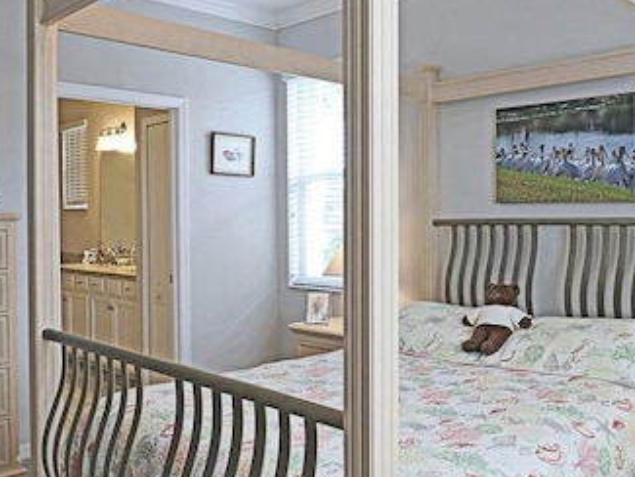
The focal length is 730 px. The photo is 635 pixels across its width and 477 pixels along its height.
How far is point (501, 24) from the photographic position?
12.2 feet

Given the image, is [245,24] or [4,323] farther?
[245,24]

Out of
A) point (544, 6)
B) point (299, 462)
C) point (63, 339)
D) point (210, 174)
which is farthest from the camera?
point (210, 174)

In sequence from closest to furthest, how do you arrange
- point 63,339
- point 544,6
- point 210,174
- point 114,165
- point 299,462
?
point 299,462, point 63,339, point 544,6, point 210,174, point 114,165

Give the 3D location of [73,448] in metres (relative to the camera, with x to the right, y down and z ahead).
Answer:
(-0.79, 0.69, 2.48)

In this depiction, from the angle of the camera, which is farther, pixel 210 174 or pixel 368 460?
pixel 210 174

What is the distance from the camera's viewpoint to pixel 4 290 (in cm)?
360

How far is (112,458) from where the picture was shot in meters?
2.27

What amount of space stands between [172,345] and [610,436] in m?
3.17

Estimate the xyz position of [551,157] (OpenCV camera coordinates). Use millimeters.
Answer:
(1157, -400, 3496)

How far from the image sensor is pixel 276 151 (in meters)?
5.15

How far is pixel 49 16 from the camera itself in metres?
2.46

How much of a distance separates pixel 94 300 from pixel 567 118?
12.8ft

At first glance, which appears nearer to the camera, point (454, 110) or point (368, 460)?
point (368, 460)

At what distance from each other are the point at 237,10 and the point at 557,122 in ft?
8.01

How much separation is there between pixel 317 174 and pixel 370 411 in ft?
11.9

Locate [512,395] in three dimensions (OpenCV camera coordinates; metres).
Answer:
(0.68, 0.54, 2.47)

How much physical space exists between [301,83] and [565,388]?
3.03m

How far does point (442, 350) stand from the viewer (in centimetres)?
322

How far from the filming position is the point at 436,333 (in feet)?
10.9

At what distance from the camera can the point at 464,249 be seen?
3820 mm

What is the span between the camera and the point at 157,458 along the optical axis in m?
2.11

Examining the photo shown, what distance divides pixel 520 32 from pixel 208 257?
2.45m
